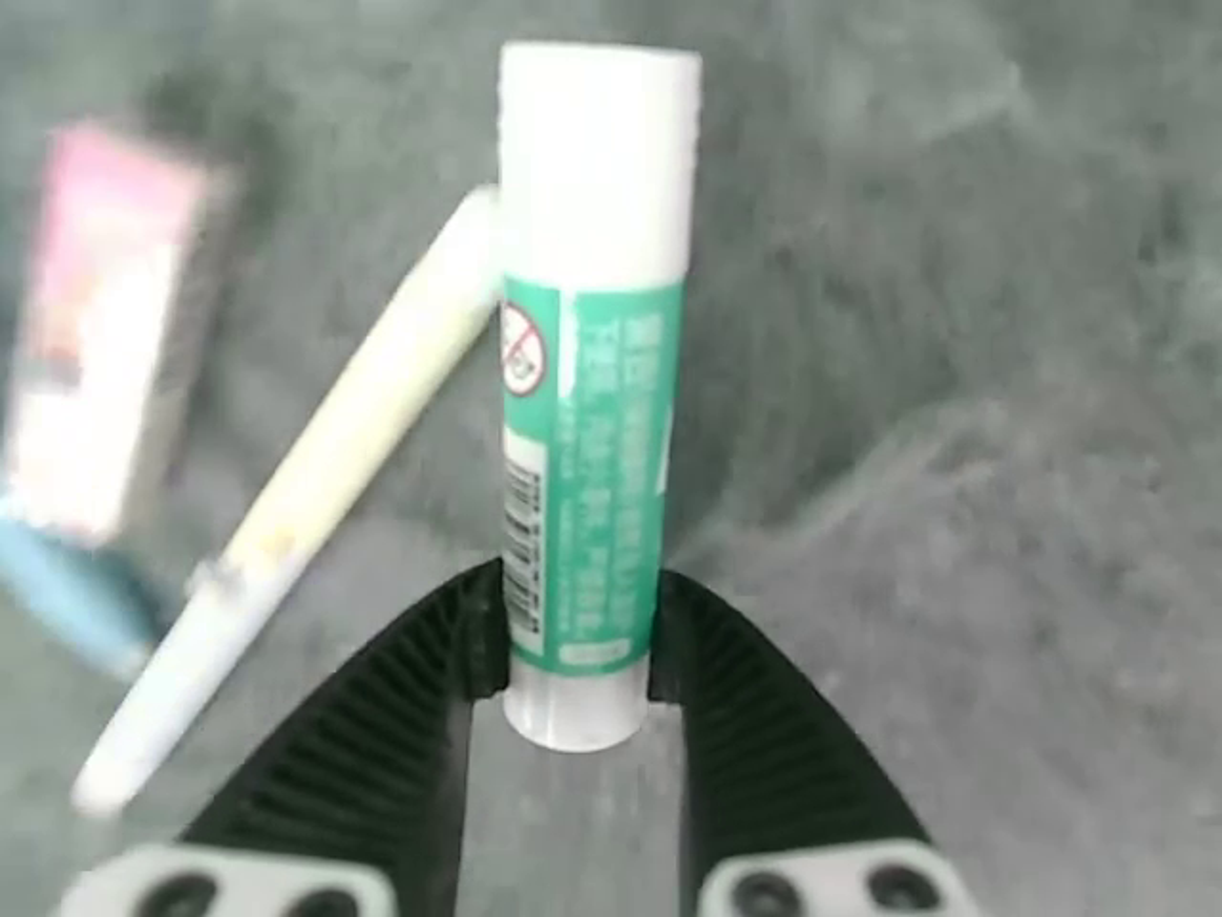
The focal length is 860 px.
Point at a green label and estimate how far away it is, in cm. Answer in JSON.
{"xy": [589, 363], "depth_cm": 9.5}
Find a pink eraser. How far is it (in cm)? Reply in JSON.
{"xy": [105, 327], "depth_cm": 11.4}
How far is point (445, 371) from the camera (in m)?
0.126
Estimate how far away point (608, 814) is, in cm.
17.2
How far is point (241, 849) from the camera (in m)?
0.075
